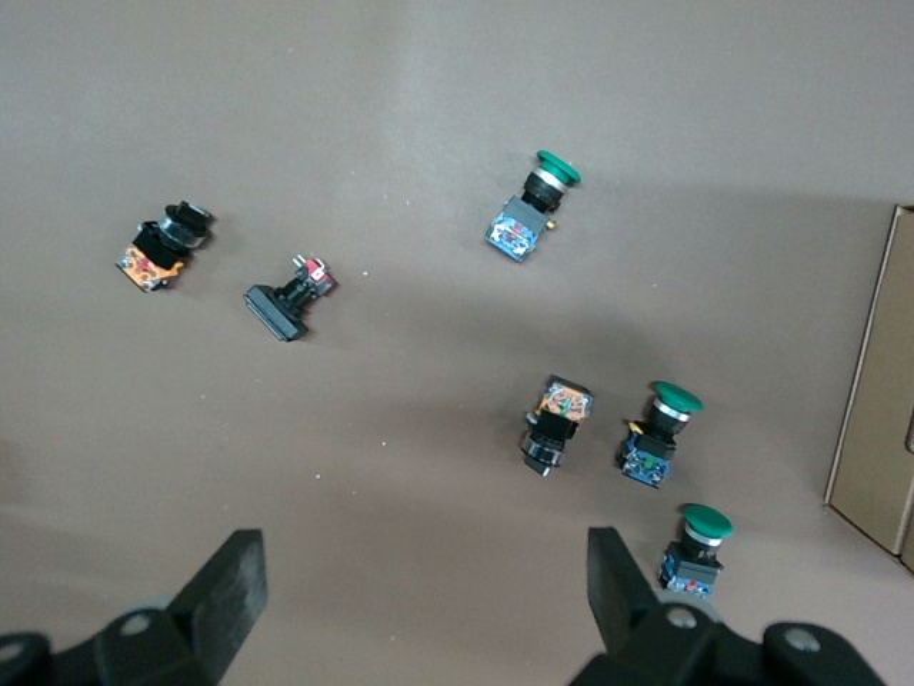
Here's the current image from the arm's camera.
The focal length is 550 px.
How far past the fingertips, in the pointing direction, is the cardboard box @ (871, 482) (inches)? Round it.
9
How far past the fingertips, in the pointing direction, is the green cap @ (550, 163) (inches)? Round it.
10
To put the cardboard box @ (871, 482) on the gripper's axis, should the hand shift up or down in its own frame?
down
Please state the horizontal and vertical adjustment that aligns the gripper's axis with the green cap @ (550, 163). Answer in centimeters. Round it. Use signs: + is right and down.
8, -16
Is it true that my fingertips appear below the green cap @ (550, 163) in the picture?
yes
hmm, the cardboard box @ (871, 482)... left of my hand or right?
right
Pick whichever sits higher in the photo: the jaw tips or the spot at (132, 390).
the spot at (132, 390)
